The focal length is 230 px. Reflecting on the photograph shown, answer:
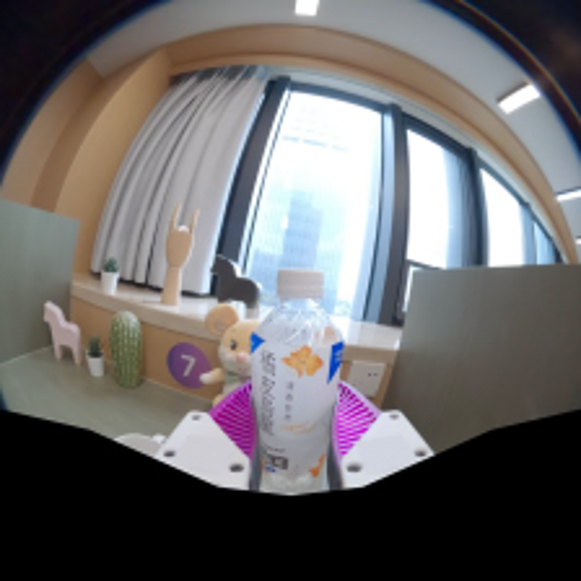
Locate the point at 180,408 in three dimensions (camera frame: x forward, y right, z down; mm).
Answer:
(412, -249, 266)

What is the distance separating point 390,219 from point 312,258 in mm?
457

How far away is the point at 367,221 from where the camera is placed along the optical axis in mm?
1167

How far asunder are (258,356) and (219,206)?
2.767 feet

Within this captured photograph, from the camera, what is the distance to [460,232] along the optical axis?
45.96 inches

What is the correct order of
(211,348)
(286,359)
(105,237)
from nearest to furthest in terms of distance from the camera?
(286,359) < (211,348) < (105,237)

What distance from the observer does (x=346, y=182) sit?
3.754 ft

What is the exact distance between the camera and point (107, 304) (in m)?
0.463

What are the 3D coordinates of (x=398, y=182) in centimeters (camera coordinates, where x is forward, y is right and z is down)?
(102.4, 57.4, -57.5)

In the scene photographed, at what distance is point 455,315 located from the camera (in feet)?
1.058

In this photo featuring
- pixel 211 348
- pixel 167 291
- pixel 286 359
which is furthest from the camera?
pixel 167 291

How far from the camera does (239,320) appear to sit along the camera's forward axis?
427mm

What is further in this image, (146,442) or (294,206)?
(294,206)

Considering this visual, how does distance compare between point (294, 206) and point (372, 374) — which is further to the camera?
point (294, 206)

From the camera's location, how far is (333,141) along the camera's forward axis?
1122 millimetres

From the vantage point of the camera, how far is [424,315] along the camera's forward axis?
42.4 cm

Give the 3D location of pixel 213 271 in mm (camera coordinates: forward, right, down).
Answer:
(555, -197, -48)

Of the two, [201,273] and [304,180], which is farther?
[304,180]

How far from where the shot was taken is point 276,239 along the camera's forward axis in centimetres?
112.5

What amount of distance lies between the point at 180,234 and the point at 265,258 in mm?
590

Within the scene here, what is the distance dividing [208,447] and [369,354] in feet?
1.607

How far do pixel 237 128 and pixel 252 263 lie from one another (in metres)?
0.679

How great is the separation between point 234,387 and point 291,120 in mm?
1406
